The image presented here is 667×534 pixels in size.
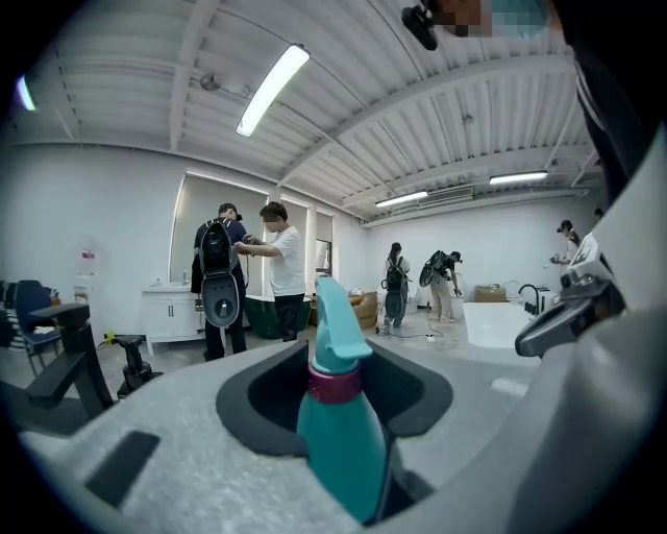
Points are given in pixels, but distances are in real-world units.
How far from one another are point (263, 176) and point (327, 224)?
2.052 metres

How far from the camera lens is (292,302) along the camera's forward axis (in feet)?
4.744

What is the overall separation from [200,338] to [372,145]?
365.8cm

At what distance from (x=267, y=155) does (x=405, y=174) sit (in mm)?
2625

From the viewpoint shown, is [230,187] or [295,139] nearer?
[295,139]

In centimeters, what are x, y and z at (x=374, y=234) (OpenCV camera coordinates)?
(130.9, -98.0, 492.2)

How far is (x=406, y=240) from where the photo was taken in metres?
4.195

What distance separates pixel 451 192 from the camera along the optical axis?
2.845 m

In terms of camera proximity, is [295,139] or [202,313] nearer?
[202,313]

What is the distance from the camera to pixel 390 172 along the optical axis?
8.976 ft

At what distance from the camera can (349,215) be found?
4.588m

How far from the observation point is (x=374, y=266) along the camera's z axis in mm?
4875

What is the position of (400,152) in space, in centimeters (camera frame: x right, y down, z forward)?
(110.4, -185.1, 217.0)

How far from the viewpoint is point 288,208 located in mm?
3255

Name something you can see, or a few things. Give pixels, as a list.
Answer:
- bottle (339,429)

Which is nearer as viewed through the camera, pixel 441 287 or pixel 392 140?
pixel 392 140

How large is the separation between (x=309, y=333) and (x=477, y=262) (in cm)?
398.9

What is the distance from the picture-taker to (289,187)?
2985mm
